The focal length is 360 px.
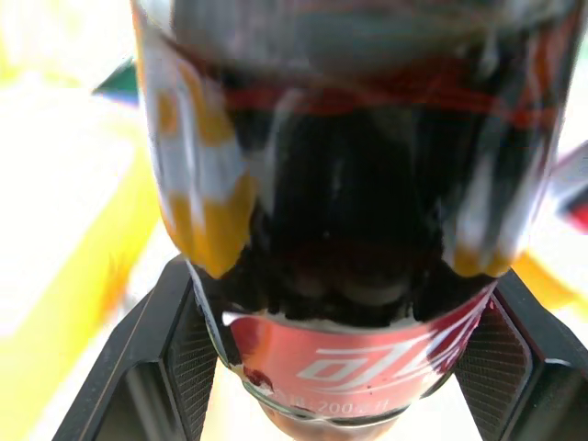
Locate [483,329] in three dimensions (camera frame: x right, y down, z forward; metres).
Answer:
(0.036, 0.021, 0.069)

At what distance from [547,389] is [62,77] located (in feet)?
1.076

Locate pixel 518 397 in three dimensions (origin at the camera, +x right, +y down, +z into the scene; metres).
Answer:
(0.039, 0.030, 0.061)

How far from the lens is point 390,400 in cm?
6.4

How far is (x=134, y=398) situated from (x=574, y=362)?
0.070 meters

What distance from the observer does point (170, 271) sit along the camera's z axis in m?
0.072

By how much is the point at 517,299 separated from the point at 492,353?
0.036 ft

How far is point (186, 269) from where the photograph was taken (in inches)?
2.85

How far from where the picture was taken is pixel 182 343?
0.063m

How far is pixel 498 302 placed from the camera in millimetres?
66

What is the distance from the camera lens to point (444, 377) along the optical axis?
0.069m

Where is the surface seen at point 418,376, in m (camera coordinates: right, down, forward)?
(0.021, 0.027, 0.062)

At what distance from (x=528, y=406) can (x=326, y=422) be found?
35 mm

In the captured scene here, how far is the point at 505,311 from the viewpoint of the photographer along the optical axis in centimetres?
6.5

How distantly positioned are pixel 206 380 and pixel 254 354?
2.0 centimetres

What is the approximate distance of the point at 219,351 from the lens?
0.069m

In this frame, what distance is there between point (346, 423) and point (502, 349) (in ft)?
0.103

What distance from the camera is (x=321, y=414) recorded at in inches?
2.60
